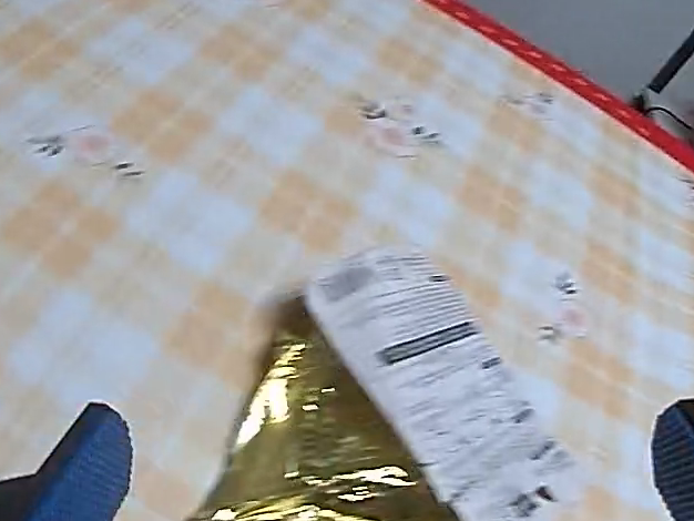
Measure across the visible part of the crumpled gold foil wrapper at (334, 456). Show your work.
True size ≈ 10.3 cm
Edge pixels: (243, 415), (453, 511)
Size in pixels = √((453 - 243)² + (511 - 415)²) = 231 px
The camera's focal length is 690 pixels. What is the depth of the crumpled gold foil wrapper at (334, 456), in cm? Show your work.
Distance = focal length × true size / size in pixels = 690 × 10.3 / 231 = 30.8 cm
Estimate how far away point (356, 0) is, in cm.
58.8
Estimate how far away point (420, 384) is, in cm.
31.5
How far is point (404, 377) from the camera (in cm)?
30.8
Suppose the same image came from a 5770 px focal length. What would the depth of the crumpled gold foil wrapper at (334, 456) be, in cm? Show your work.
Distance = focal length × true size / size in pixels = 5770 × 10.3 / 231 = 257.3 cm
